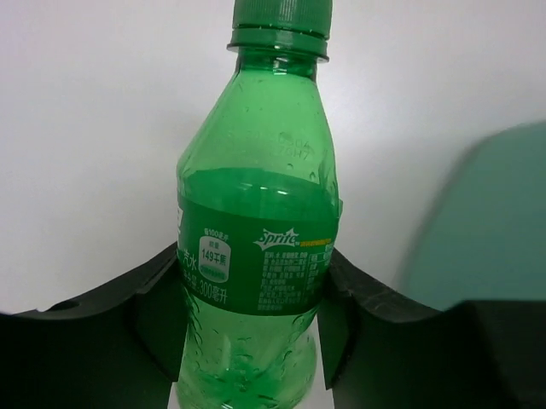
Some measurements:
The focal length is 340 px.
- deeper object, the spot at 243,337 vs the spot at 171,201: The spot at 171,201.
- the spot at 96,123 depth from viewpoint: 258 mm.
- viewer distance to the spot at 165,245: 270 mm.
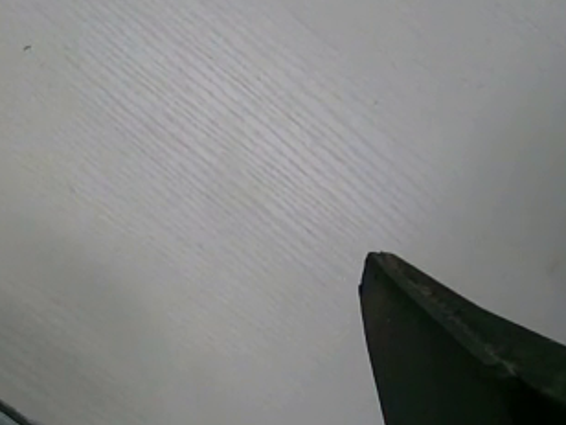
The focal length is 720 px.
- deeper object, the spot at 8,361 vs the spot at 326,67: The spot at 326,67.
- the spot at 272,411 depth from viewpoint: 333 mm.
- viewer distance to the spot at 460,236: 364 mm.
